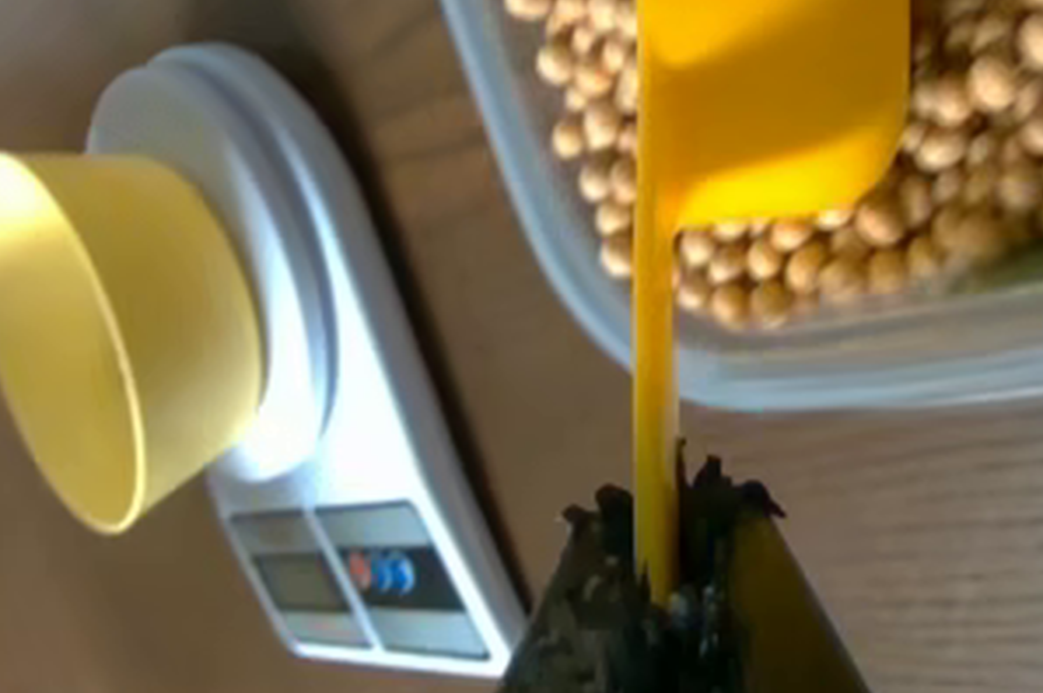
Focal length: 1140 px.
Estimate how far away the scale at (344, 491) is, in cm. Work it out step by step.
True size ≈ 21.6 cm
Opposite edges: (170, 50), (410, 666)
Size in pixels = √((410 - 170)² + (666 - 50)²) = 661 px
Depth = focal length · true size / size in pixels = 1140 · 21.6 / 661 = 37.3 cm
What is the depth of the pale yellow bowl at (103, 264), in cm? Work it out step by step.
True size ≈ 9.9 cm
Opposite edges: (52, 154), (182, 479)
Size in pixels = √((182 - 52)² + (479 - 154)²) = 350 px
Depth = focal length · true size / size in pixels = 1140 · 9.9 / 350 = 32.2 cm
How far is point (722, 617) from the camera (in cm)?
7.1
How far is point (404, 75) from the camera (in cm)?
32.6
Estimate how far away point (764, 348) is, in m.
0.16
